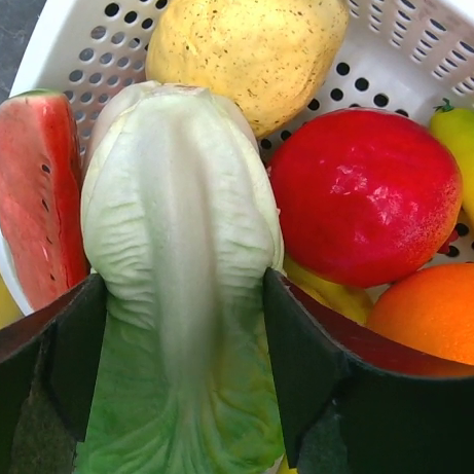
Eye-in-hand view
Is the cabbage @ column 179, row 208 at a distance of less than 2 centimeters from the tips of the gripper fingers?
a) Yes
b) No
b
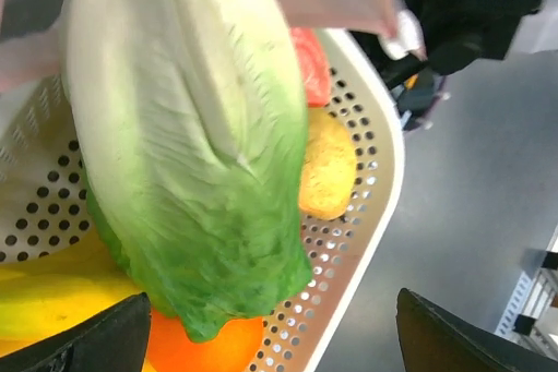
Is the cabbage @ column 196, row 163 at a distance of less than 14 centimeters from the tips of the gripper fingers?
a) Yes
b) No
a
